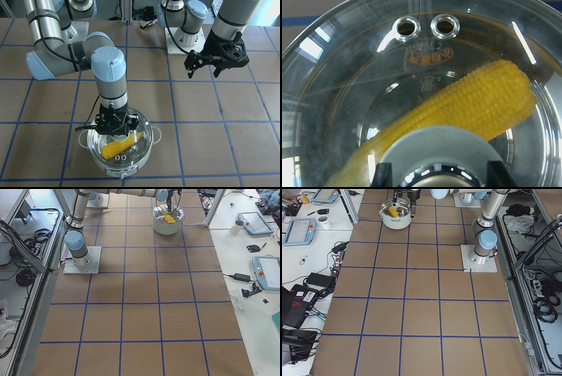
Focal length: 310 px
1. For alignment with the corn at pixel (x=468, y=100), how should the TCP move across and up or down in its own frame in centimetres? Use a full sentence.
The alignment correction needed for the corn at pixel (x=468, y=100) in the gripper's frame is 2.6 cm to the right and 2.6 cm up.
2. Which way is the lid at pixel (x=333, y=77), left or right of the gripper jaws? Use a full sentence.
In the photo, the lid at pixel (x=333, y=77) is found to the left of the gripper.
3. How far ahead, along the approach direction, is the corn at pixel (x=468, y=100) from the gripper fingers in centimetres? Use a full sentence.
Ignoring sideways offset, the corn at pixel (x=468, y=100) is ahead of the fingertips along the gripper's axis by 7.0 cm.
